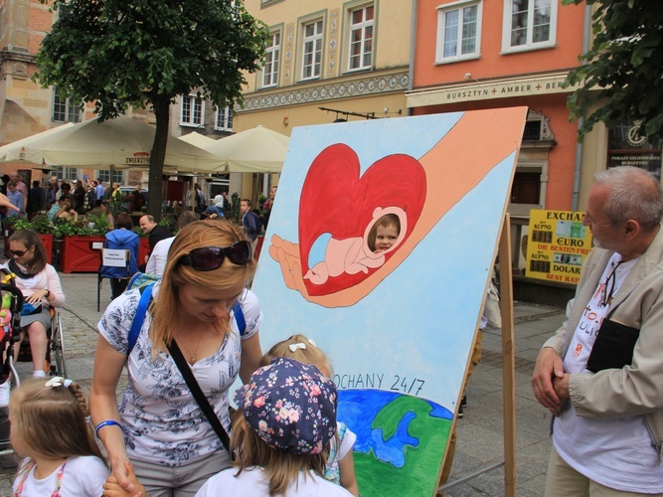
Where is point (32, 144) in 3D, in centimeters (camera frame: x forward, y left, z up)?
(1164, 584, 203)

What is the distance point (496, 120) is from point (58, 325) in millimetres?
3943

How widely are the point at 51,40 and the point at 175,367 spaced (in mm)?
10997

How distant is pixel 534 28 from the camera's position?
12969mm

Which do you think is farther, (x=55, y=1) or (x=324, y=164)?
(x=55, y=1)

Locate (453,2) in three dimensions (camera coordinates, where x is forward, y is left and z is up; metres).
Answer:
(14.28, -2.89, 5.82)

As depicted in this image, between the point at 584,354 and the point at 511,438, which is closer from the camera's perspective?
the point at 584,354

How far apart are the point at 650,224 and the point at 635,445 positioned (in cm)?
75

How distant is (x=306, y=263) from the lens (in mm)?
3338

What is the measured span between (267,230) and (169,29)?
8121 mm

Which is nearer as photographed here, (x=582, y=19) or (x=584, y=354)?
(x=584, y=354)

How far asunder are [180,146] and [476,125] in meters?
10.7

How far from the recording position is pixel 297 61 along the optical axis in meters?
18.9

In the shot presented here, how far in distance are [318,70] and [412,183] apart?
16147 millimetres

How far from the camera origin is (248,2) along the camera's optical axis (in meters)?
21.0

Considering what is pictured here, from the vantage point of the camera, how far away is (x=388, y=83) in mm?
16089

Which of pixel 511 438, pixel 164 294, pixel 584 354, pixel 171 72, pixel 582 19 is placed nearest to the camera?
pixel 164 294

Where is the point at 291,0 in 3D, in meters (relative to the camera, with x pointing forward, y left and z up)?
(18.92, 1.26, 7.81)

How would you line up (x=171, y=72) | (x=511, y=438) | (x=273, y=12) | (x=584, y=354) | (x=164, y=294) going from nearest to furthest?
(x=164, y=294) < (x=584, y=354) < (x=511, y=438) < (x=171, y=72) < (x=273, y=12)

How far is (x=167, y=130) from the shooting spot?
39.4 ft

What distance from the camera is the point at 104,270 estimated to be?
312 inches

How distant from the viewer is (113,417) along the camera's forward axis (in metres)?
1.86

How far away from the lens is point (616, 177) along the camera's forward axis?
2.08 m
